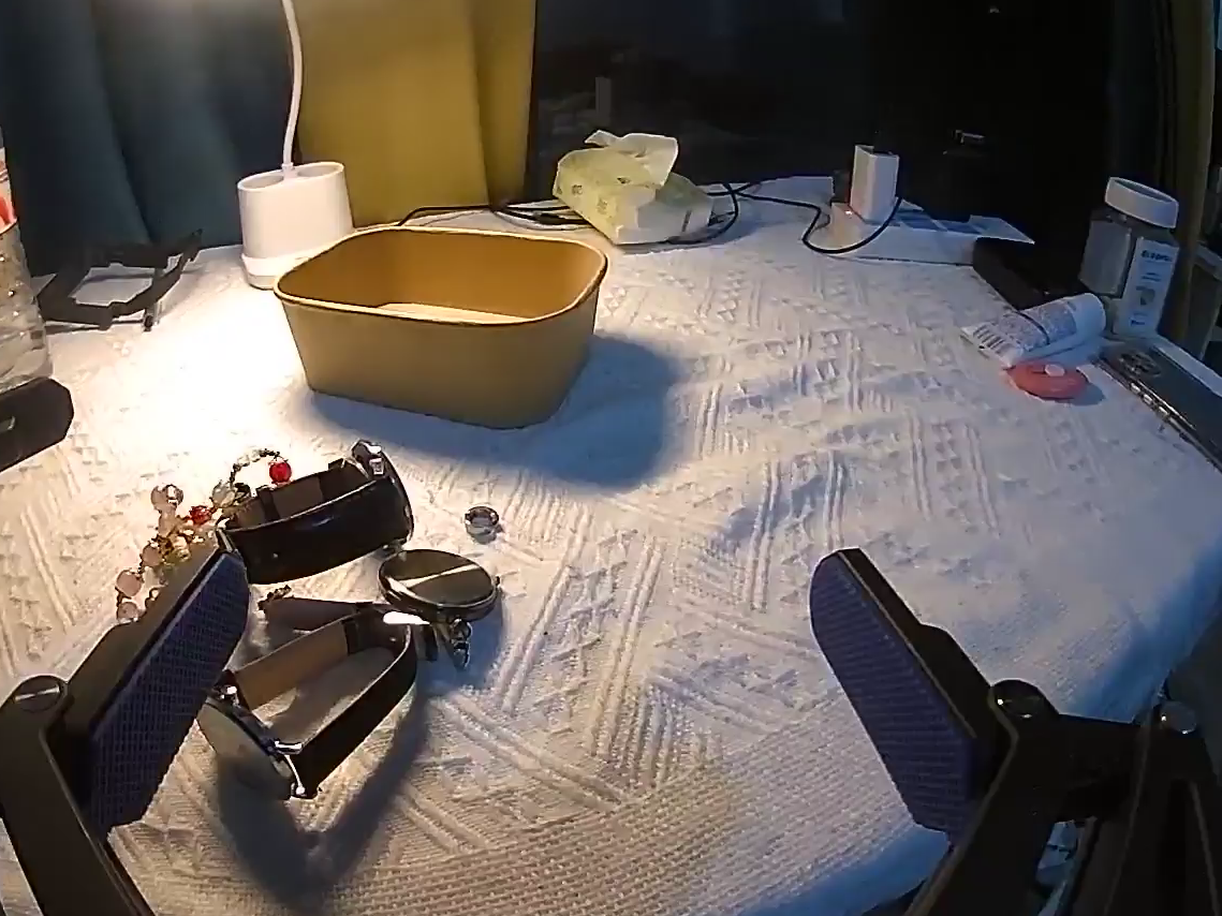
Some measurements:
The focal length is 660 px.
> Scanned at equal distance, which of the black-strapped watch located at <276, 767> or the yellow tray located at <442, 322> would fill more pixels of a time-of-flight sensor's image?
the yellow tray
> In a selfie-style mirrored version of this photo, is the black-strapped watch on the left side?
no
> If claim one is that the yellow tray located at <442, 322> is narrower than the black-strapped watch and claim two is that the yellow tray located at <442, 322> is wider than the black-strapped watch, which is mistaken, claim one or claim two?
claim one
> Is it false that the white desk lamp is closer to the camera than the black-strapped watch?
yes
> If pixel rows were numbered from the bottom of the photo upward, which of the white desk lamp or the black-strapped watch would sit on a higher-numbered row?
the white desk lamp
